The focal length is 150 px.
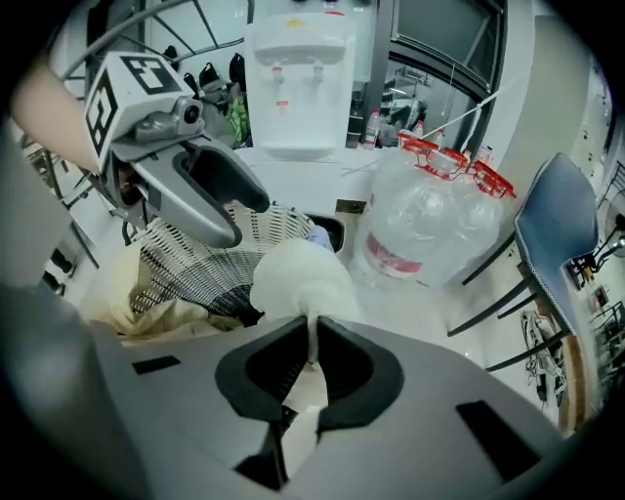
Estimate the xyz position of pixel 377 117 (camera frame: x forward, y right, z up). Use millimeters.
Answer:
(599, 330, 665)

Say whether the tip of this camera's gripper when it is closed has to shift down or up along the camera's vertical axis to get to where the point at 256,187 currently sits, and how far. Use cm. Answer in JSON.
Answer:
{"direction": "up", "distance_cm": 11.3}

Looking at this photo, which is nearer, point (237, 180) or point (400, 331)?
point (237, 180)

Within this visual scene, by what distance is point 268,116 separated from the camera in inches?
13.76

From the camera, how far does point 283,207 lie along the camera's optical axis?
0.242 m

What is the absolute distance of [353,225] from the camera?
0.848m

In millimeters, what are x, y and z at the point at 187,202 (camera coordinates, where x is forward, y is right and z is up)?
(78, -84, 27)

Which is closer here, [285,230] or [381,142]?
[285,230]

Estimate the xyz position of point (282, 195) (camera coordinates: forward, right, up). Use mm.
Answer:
(535, -120, 183)

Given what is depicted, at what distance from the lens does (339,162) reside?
0.441 meters

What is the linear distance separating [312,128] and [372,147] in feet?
1.699

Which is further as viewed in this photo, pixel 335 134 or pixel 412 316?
pixel 412 316

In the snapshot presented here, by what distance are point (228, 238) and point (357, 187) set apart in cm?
81.8

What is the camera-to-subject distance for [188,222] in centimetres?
8.0

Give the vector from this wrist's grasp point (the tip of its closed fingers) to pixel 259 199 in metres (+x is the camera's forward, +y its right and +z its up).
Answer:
(0.045, -0.053, 0.102)

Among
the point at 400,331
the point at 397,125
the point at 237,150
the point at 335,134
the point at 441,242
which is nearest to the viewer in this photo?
the point at 441,242

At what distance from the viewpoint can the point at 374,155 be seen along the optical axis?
2.356ft

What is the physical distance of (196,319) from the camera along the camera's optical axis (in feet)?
0.979

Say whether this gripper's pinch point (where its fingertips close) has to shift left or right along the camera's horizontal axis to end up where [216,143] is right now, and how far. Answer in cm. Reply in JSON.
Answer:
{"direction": "left", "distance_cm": 10.0}

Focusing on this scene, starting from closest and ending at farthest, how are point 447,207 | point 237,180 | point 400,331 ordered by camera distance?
point 237,180
point 447,207
point 400,331

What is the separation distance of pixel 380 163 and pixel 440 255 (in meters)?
0.461

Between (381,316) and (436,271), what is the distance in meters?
0.276

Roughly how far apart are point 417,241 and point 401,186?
0.140m

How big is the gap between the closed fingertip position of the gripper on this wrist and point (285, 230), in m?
0.187

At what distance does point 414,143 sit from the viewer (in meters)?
0.429

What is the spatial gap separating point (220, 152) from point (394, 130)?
53.26 inches

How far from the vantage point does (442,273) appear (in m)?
0.471
